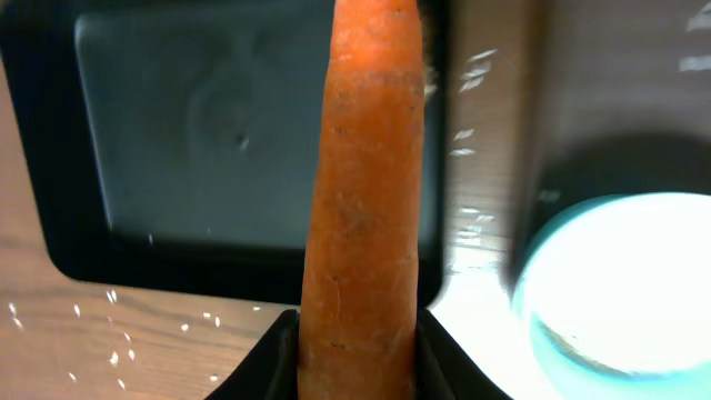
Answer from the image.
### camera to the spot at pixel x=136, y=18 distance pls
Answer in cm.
23.8 cm.

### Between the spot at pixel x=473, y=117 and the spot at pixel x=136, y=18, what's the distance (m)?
0.229 m.

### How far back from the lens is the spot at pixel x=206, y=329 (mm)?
285 mm.

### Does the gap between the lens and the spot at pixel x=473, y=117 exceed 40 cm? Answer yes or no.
No.

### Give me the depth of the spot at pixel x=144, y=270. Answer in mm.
268 mm.

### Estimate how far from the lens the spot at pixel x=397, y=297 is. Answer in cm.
8.1 cm.

